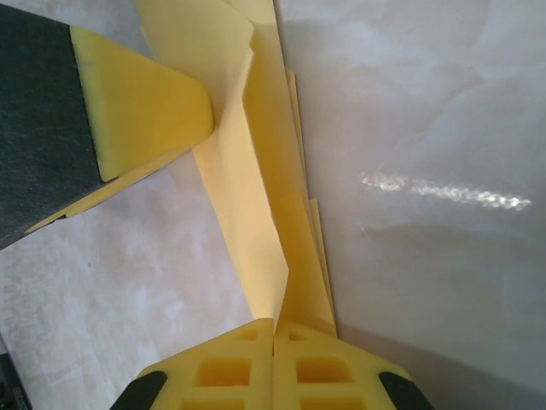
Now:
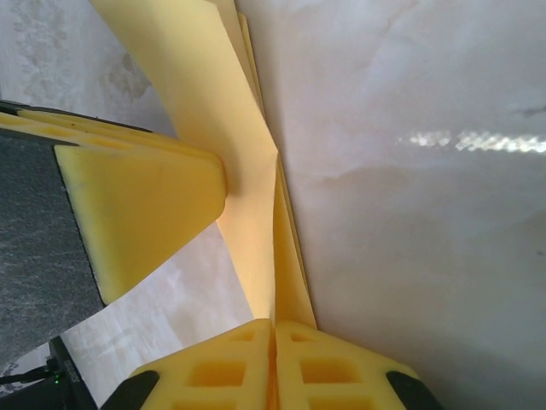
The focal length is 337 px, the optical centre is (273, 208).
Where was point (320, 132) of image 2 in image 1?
[368, 185]
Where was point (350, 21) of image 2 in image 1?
[409, 88]
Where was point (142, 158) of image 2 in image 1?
moved
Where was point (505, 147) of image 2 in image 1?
out of view
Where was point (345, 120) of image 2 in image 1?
[396, 177]
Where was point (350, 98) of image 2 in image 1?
[404, 157]
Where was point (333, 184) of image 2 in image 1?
[378, 236]
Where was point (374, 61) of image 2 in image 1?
[432, 127]
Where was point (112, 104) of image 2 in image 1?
hidden
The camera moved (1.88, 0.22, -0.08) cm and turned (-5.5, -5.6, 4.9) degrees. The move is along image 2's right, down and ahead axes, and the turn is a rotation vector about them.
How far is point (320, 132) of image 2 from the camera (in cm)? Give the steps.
Match in image 1: (368, 185)
Lens distortion: small
Without the rotation = (368, 185) rotated by (5.5, 5.6, -4.9) degrees = (402, 141)
Shift in x = 402 - 320 = 82 px
Pixels from centre = 402 - 273 = 129 px
Depth = (focal length · move right - pixels from centre · move ahead) / shift = (337 · 1.88 - 129 · (-0.08)) / 82 = (633.56 - (-10.32)) / 82 = 643.88 / 82 = 7.9 cm
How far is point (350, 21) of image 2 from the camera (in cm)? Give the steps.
Match in image 1: (409, 88)
Lens distortion: small
Without the rotation = (409, 88) rotated by (5.5, 5.6, -4.9) degrees = (443, 30)
Shift in x = 443 - 350 = 93 px
Pixels from centre = 443 - 273 = 170 px
Depth = (focal length · move right - pixels from centre · move ahead) / shift = (337 · 1.88 - 170 · (-0.08)) / 93 = (633.56 - (-13.6)) / 93 = 647.16 / 93 = 7.0 cm
